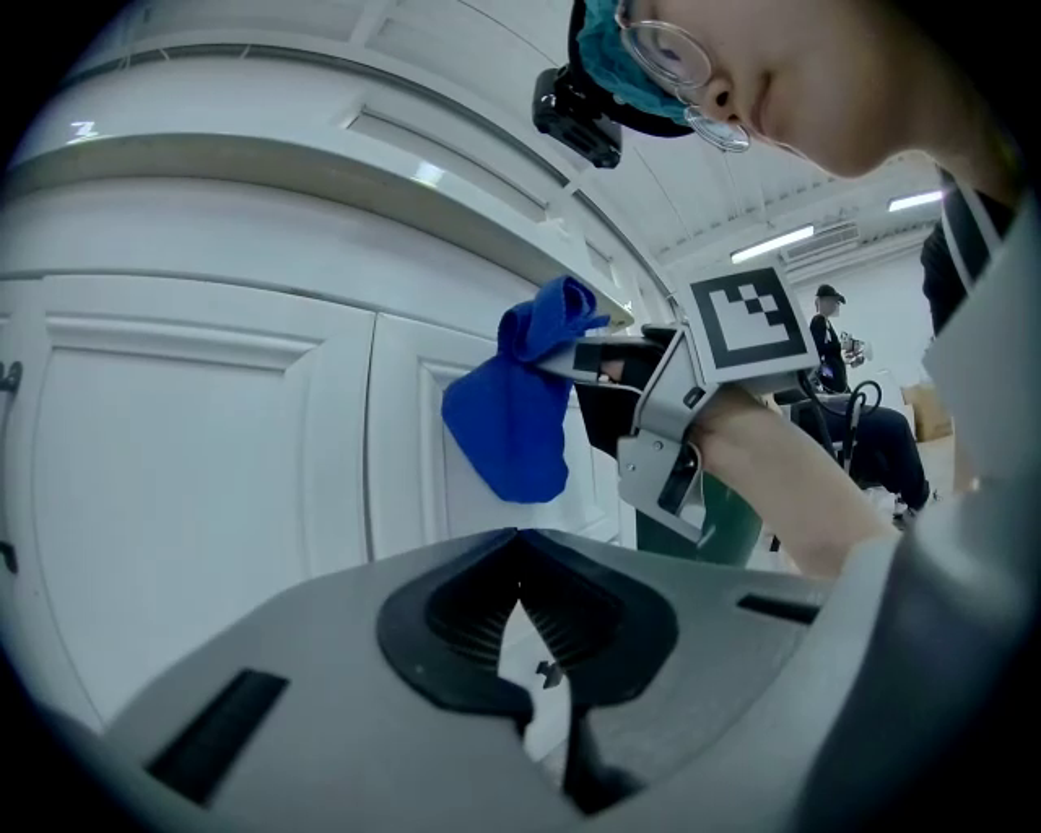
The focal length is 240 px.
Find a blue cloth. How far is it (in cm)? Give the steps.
Location: (505, 412)
Endpoints: (492, 488), (545, 285)
Apparent span = √((545 − 492)² + (488 − 285)²) = 210 px
Real span ≈ 15.4 cm
Distance = focal length × real span / apparent span = 240 × 15.4 / 210 = 17.6 cm
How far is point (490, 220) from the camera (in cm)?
18.2
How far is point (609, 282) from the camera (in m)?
0.302
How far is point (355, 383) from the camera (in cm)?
13.5
